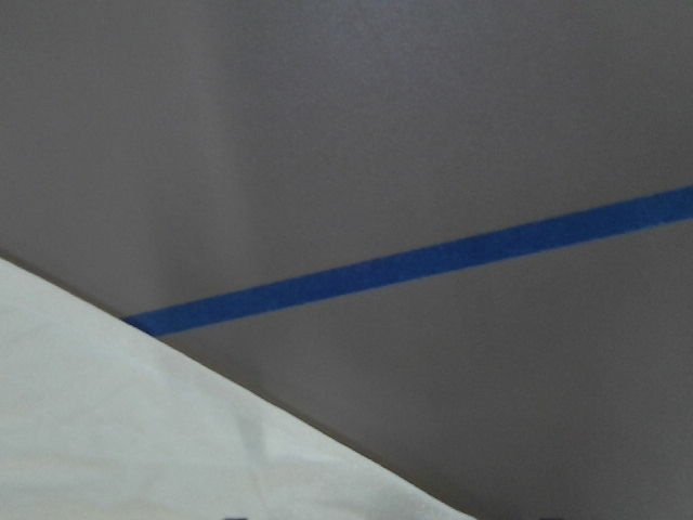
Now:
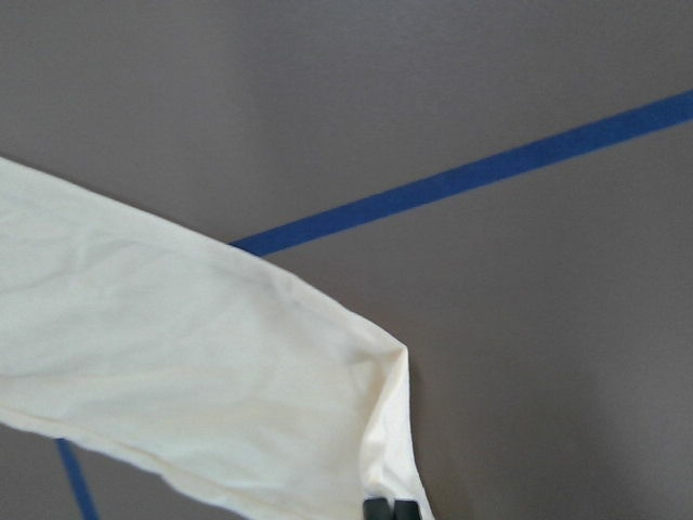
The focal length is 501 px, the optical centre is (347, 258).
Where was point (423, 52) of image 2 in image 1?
[349, 128]
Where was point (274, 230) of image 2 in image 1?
[175, 308]
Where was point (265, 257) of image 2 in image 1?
[163, 338]
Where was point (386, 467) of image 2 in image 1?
out of view
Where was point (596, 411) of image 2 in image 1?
out of view
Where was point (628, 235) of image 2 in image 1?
[561, 347]
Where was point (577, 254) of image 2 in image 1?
[505, 362]
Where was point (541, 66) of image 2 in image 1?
[475, 155]
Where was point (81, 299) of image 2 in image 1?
out of view
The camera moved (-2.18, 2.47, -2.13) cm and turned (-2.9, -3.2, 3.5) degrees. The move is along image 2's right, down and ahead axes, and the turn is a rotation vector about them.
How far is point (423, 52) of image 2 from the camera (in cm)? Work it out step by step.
In image 1: (349, 128)
Lens distortion: small
With the camera's turn undone = (349, 128) rotated by (2.9, 3.2, -3.5) degrees = (368, 100)
Shift in x = 368 - 423 = -55 px
Pixels from centre = 368 - 347 = 21 px
Depth = (focal length * move right - pixels from centre * move ahead) / shift = (501 * (-2.18) - 21 * (-2.13)) / (-55) = (-1092.18 - (-44.73)) / (-55) = -1047.45 / (-55) = 19.0 cm
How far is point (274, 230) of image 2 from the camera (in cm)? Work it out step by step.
In image 1: (175, 308)
Lens distortion: small
With the camera's turn undone = (175, 308) rotated by (2.9, 3.2, -3.5) degrees = (209, 291)
Shift in x = 209 - 274 = -65 px
Pixels from centre = 209 - 347 = -138 px
Depth = (focal length * move right - pixels from centre * move ahead) / shift = (501 * (-2.18) - (-138) * (-2.13)) / (-65) = (-1092.18 - 293.94) / (-65) = -1386.12 / (-65) = 21.3 cm
